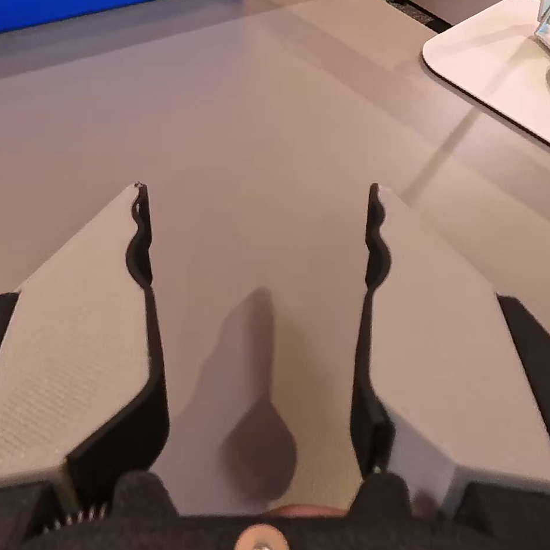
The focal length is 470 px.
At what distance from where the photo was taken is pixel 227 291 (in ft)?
0.67

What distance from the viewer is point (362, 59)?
12.25 inches

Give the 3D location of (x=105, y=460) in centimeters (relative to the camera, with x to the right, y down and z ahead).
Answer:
(-2.4, 2.5, 6.7)

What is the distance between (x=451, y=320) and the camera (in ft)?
0.29

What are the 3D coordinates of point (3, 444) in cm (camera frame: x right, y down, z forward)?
(-3.7, 2.3, 6.6)

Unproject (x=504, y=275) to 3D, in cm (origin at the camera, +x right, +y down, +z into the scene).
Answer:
(10.9, -0.1, 22.9)

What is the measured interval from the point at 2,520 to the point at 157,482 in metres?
0.02

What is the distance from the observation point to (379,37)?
329 mm

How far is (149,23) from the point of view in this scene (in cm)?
30.3

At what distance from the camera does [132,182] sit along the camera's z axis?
0.754 feet

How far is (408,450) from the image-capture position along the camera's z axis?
0.07 m

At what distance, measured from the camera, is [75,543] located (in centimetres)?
5.3

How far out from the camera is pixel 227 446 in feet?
0.57
